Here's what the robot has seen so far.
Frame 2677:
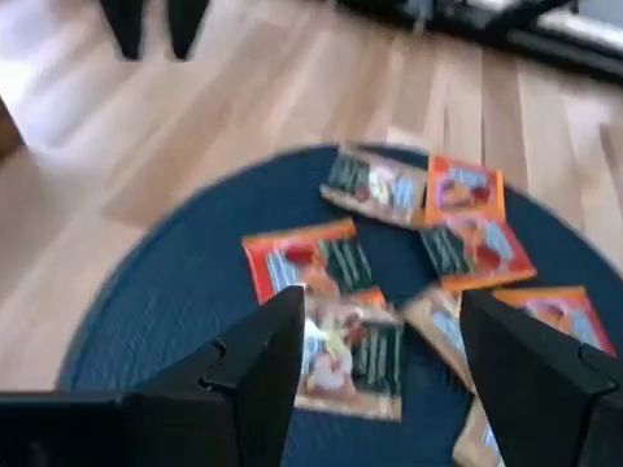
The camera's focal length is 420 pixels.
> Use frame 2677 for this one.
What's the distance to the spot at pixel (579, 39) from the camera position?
Looking through the camera, the spot at pixel (579, 39) is about 49.8cm away.
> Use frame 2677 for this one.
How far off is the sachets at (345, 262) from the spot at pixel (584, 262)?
A string stretched from the spot at pixel (584, 262) to the sachets at (345, 262) would measure 19.0cm.
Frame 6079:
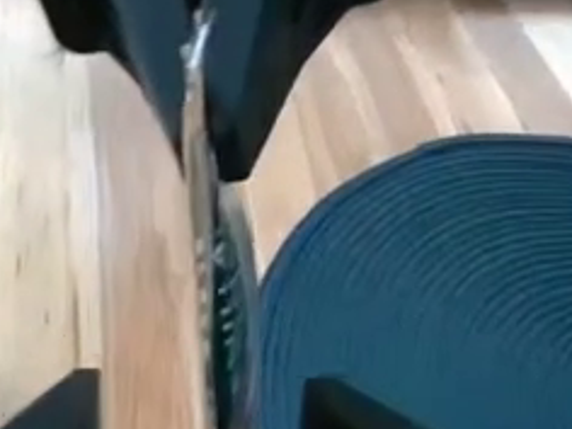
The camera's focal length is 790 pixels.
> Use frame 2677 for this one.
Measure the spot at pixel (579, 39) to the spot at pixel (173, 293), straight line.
Between the spot at pixel (579, 39) and the spot at pixel (173, 293), the distance is 56.0cm.
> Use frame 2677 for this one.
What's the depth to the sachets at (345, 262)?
The sachets at (345, 262) have a depth from the camera of 27.7cm.
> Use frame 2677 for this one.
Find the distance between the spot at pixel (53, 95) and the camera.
The estimated depth of the spot at pixel (53, 95) from the camera is 34.6cm.
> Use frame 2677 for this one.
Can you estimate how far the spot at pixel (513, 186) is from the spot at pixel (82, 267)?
The distance of the spot at pixel (82, 267) from the spot at pixel (513, 186) is about 32.7cm.
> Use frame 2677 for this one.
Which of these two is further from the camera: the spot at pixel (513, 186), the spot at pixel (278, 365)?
Of the spot at pixel (513, 186) and the spot at pixel (278, 365), the one sitting further away is the spot at pixel (513, 186).
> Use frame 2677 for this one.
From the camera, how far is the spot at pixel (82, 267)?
The spot at pixel (82, 267) appears at a camera distance of 26.1cm.
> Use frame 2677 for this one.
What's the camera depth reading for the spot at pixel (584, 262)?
The spot at pixel (584, 262) appears at a camera distance of 30.4cm.
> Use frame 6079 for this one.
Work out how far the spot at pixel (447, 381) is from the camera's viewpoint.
The photo places the spot at pixel (447, 381) at a depth of 34.9cm.
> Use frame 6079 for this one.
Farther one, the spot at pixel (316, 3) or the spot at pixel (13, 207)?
Checking the spot at pixel (316, 3) against the spot at pixel (13, 207), the farther from the camera turns out to be the spot at pixel (13, 207).
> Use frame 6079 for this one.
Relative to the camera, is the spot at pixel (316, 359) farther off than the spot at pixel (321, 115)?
no
